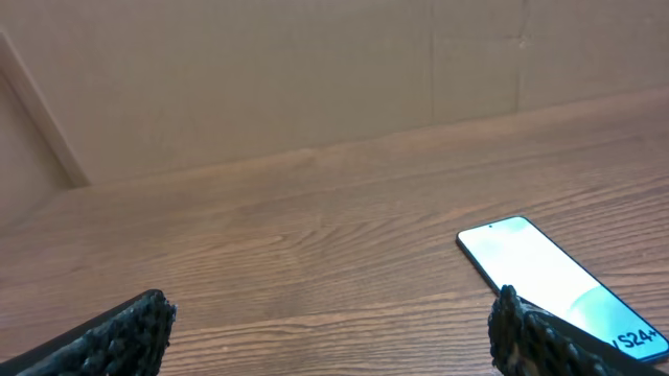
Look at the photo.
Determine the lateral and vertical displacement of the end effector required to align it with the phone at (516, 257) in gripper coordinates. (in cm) right: 16.2 / down: 11.6
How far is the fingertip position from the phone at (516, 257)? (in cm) 26.4
